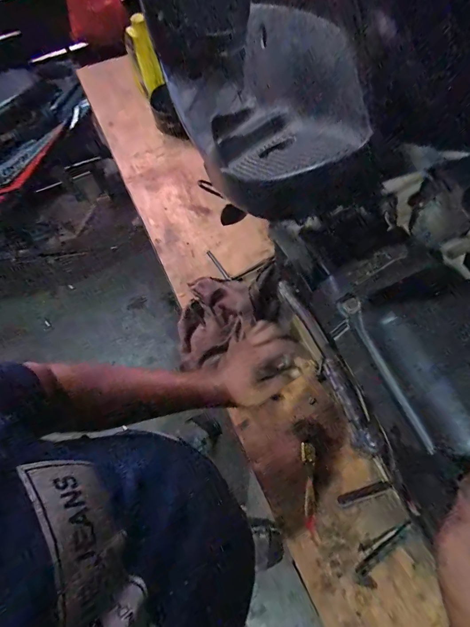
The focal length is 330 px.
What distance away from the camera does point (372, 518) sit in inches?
19.93

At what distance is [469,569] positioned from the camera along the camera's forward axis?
17.4 centimetres

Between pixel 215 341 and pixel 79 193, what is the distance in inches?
55.04

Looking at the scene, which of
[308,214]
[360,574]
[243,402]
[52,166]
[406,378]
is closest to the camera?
[406,378]

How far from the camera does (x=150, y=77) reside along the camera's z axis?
94.1 centimetres

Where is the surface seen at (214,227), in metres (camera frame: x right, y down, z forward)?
(-0.048, -0.204, 0.782)

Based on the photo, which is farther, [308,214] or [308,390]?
[308,390]

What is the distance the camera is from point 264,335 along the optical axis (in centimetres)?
43.3

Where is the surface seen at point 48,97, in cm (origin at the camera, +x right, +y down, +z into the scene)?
(-62.4, -72.0, 109.8)

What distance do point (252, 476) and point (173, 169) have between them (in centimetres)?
77.6

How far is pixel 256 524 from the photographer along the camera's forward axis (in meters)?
0.51

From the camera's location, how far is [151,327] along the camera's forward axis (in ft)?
2.33

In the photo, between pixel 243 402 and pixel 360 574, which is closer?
pixel 243 402

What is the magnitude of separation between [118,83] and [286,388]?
3.438 ft

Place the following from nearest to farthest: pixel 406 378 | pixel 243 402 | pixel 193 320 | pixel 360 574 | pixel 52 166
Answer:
pixel 406 378
pixel 243 402
pixel 360 574
pixel 193 320
pixel 52 166

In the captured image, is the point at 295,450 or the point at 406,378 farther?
the point at 295,450

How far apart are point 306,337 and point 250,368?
81 mm

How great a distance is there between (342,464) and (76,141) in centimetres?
137.9

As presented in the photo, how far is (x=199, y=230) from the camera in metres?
0.78

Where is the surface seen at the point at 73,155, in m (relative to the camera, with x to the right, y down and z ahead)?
(-0.656, -0.642, 1.339)

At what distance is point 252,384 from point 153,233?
498 mm

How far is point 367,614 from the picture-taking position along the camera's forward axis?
17.98 inches

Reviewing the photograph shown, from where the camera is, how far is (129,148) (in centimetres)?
86.2
